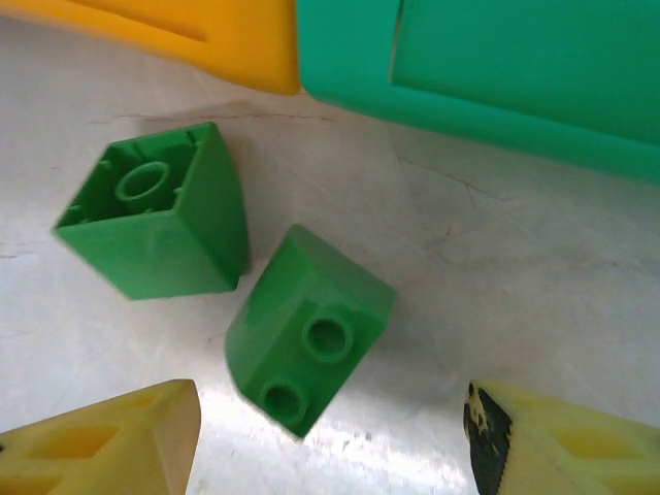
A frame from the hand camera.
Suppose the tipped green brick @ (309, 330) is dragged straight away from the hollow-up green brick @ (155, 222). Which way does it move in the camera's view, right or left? right
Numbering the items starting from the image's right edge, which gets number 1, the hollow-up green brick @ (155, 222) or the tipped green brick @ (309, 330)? the tipped green brick
